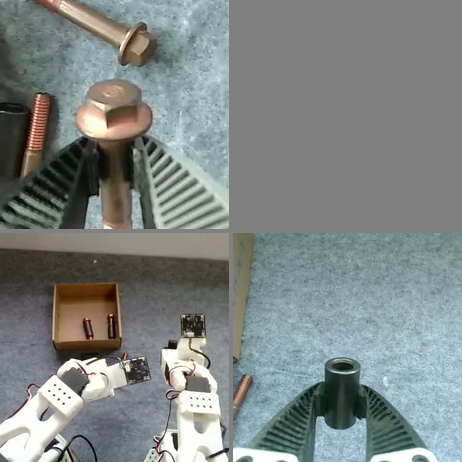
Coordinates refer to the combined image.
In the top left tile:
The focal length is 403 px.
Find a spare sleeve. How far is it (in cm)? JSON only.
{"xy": [5, 152], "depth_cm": 19.4}
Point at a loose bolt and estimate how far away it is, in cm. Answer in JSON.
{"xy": [87, 19], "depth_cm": 18.0}
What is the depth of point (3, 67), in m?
0.205
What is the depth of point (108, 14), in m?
0.186
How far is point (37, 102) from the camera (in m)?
0.194
